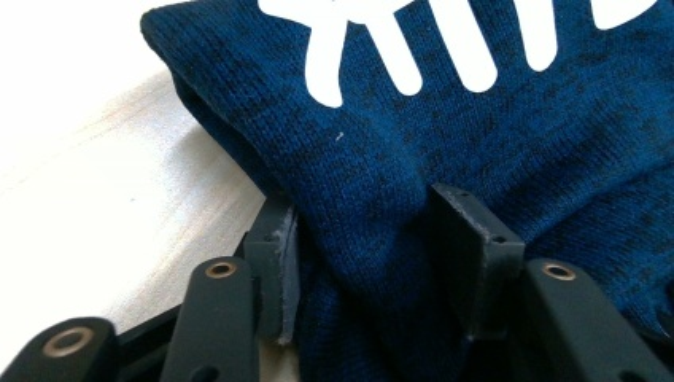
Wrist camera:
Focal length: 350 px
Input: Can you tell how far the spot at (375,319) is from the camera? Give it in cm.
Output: 8.6
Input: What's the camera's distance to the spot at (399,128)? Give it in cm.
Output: 10.2
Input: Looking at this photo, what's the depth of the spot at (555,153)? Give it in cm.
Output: 11.2
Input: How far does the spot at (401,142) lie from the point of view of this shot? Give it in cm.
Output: 9.9
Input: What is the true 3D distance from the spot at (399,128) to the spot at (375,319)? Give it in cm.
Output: 5.4
